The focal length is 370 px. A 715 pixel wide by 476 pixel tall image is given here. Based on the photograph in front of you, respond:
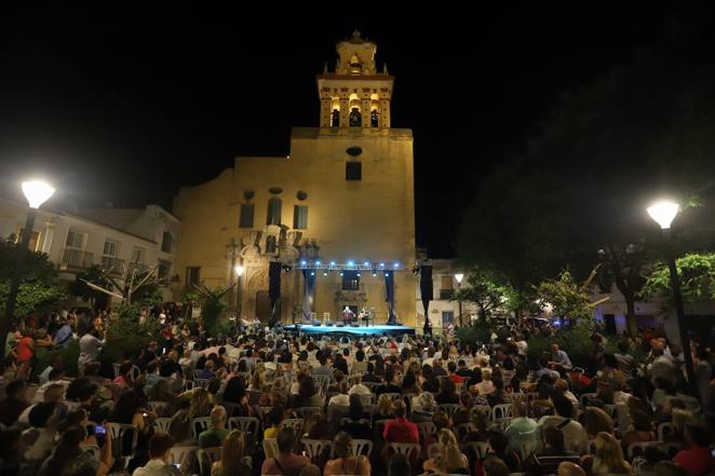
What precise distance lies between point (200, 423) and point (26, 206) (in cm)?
1835

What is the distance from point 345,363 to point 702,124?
1004cm

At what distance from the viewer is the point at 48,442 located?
11.6 ft

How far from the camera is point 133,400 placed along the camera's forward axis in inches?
167

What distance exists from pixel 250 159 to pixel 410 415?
1028 inches

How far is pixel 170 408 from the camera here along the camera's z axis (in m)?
4.82

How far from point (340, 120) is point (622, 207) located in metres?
21.0

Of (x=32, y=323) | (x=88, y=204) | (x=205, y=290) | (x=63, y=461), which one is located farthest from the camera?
(x=88, y=204)

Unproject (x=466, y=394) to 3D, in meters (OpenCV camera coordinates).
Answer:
(1.55, 2.24, 5.30)

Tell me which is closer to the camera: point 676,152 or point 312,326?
point 676,152

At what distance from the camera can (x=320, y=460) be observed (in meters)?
3.76

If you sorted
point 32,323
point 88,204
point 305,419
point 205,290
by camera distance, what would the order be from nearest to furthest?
point 305,419 → point 32,323 → point 205,290 → point 88,204

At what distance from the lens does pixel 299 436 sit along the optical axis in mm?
4312

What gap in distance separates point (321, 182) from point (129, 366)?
22.5 metres

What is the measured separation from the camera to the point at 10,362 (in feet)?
27.1

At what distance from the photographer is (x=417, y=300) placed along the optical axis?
33156mm

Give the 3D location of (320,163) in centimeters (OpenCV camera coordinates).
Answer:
(-285, -569, 2827)

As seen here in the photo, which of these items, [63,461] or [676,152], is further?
[676,152]

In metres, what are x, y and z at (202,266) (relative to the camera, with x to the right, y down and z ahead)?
(-11.10, 2.01, 26.48)

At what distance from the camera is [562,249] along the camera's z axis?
15328mm

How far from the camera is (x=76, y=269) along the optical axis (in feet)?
61.7

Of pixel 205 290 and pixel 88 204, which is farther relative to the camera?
pixel 88 204

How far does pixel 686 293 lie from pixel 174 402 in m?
13.1
